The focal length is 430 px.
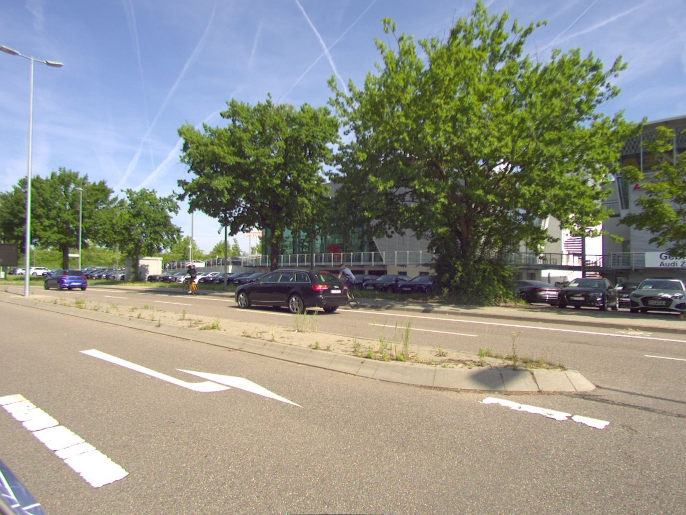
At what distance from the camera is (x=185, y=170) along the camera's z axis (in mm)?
25667

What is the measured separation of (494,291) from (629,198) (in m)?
23.6

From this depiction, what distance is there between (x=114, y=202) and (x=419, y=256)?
136 feet

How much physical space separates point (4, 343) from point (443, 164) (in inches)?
629

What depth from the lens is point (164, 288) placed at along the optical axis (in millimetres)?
34677

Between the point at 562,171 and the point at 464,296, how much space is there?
6.43 metres

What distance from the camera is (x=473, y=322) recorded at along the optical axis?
12.9 metres

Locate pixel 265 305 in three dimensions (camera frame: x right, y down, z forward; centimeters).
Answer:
(-273, 164, 1494)

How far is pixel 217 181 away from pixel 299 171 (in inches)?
170

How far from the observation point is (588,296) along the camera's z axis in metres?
17.7

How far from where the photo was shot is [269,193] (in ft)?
80.3

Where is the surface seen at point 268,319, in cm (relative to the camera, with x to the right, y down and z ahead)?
(-213, 172, 1222)

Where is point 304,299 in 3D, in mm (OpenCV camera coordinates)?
(-1232, 1295, 13641)

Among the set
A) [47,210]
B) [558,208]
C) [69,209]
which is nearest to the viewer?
[558,208]

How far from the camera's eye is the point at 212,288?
3244 centimetres

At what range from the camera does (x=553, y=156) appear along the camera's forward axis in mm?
14022

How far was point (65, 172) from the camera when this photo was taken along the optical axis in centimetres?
5389

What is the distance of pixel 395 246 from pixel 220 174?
23.7 meters

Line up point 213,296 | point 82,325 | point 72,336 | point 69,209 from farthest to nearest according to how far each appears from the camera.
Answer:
point 69,209 > point 213,296 > point 82,325 > point 72,336

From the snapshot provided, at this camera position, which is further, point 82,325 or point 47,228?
point 47,228

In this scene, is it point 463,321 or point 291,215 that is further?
point 291,215

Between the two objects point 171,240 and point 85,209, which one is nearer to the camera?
point 171,240

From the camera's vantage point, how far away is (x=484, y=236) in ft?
70.2
